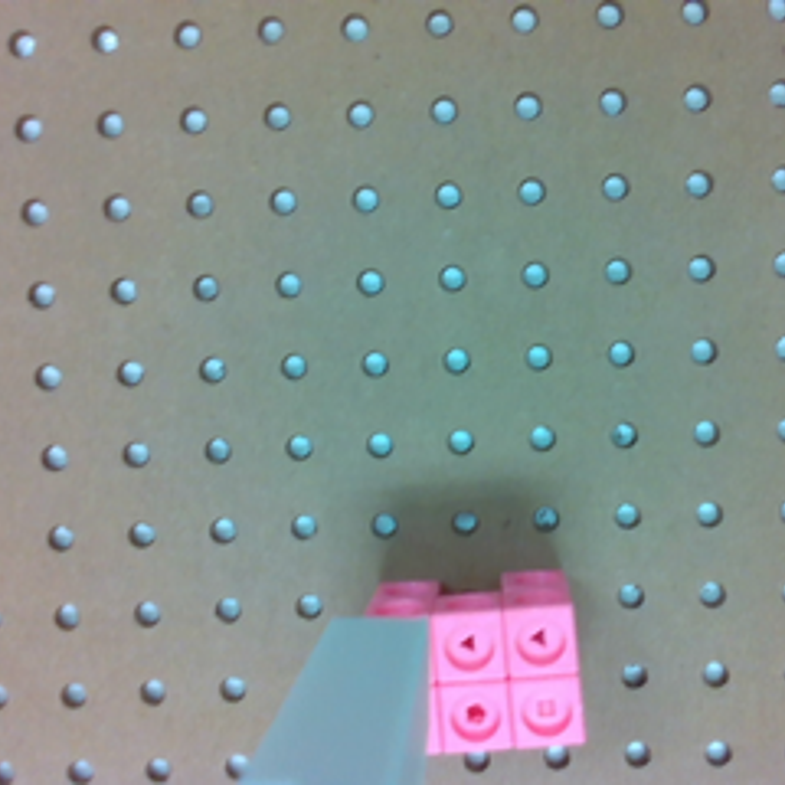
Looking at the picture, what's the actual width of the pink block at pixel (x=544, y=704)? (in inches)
0.7 in.
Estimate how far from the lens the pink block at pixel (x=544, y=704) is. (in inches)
10.8 in.
